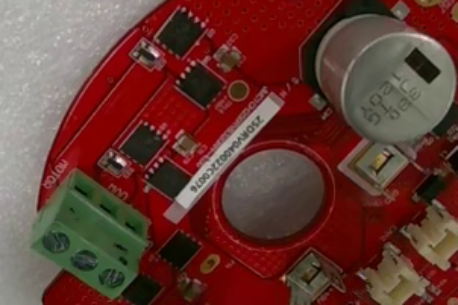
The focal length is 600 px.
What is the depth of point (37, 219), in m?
0.09
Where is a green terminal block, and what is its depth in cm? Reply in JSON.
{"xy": [84, 228], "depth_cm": 8.8}
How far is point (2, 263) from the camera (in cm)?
10.6
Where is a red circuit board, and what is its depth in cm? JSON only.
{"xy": [247, 289], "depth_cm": 10.8}
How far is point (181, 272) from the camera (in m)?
0.11
